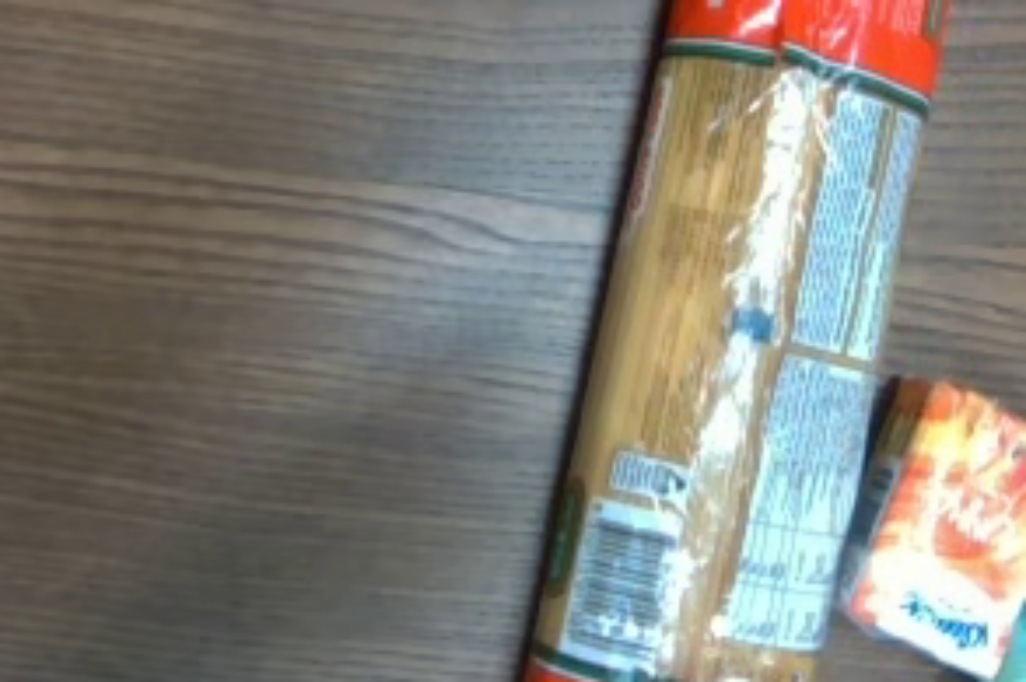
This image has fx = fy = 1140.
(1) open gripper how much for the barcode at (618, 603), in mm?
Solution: 24 millimetres
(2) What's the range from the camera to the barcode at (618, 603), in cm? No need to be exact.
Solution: 32 centimetres
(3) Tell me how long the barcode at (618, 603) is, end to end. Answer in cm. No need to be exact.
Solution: 4 centimetres
